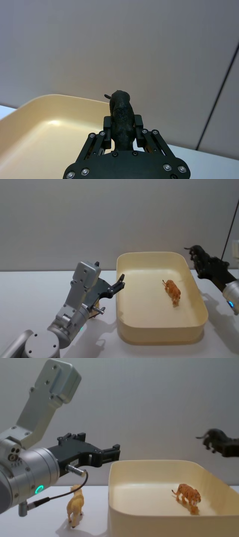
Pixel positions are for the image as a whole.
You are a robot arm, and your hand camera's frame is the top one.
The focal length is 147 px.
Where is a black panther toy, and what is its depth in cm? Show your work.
Pixel: (120, 105)
Edges: (112, 122), (134, 118)
Span in pixels = √((134 − 112)² + (122 − 118)²) = 22 px
True span ≈ 2.5 cm
Distance = focal length × true span ÷ span in pixels = 147 × 2.5 ÷ 22 = 16.7 cm
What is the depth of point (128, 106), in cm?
17.1
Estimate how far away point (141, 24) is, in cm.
26.7
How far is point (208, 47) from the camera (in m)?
0.26
